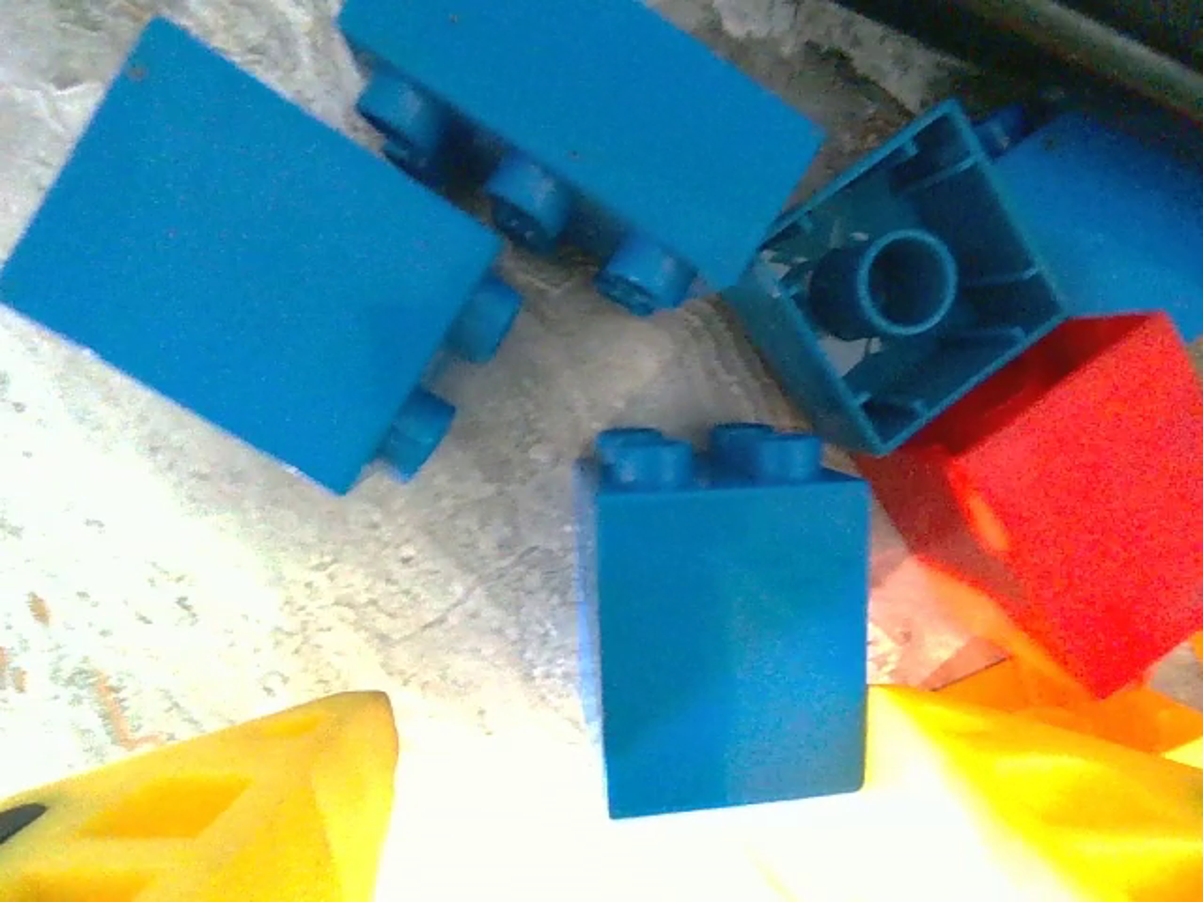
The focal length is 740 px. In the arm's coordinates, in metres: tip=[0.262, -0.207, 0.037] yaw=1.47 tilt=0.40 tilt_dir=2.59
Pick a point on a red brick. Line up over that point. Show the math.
Red brick: at (1072, 508)
Going straight down, the gripper lands at: (621, 729)
Error right in the picture ≈ 0.054 m
Error up in the picture ≈ 0.028 m
Picture right, in the arm's axes = (cos(yaw), sin(yaw)) = (cos(1.47), sin(1.47)) = (0.101, 0.995)
Picture up, in the arm's axes = (-sin(yaw), cos(yaw)) = (-0.995, 0.101)
Move = error right × picture right + error up × picture up = 0.054 × (0.101, 0.995) + 0.028 × (-0.995, 0.101) = (-0.022, 0.057) m
Target = tip + move = (0.262, -0.207) + (-0.022, 0.057) = (0.240, -0.150) m
Length of the move = √((-0.022)² + 0.057²) = 0.061 m
Already lined up (within 0.02 m)? 0.061 ≥ 0.02, so no
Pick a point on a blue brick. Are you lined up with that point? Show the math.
Blue brick: at (724, 622)
Going straight down, the gripper lands at: (621, 729)
Error right in the picture ≈ 0.011 m
Error up in the picture ≈ 0.015 m
Picture right, in the arm's axes = (cos(yaw), sin(yaw)) = (cos(1.47), sin(1.47)) = (0.101, 0.995)
Picture up, in the arm's axes = (-sin(yaw), cos(yaw)) = (-0.995, 0.101)
Move = error right × picture right + error up × picture up = 0.011 × (0.101, 0.995) + 0.015 × (-0.995, 0.101) = (-0.014, 0.012) m
Target = tip + move = (0.262, -0.207) + (-0.014, 0.012) = (0.248, -0.195) m
Length of the move = √((-0.014)² + 0.012²) = 0.018 m
Lined up (within 0.02 m)? 0.018 < 0.02, so yes
